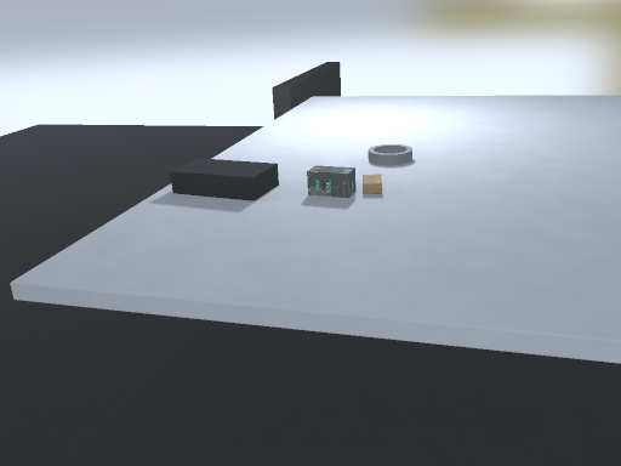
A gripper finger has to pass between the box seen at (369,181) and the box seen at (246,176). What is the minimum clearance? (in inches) 6.8
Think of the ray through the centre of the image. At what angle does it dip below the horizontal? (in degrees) 22
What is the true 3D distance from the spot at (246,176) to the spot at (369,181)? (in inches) 9.3
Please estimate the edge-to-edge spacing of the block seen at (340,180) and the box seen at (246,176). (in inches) 3.3
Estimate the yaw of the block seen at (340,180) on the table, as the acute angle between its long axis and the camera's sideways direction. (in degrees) 22
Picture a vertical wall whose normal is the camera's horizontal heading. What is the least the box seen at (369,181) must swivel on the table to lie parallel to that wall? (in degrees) 84
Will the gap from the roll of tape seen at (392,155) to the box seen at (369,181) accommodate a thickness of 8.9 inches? no
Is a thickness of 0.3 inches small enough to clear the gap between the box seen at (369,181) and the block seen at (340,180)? yes
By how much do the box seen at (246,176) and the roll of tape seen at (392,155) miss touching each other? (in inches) 9.7
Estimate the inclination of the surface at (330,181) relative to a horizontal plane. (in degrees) 90
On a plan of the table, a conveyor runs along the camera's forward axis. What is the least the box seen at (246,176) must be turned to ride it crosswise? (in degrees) 23
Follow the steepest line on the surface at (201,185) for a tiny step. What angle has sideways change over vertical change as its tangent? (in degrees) 0
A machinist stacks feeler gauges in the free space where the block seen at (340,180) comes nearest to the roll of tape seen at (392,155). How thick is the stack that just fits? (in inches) 7.6
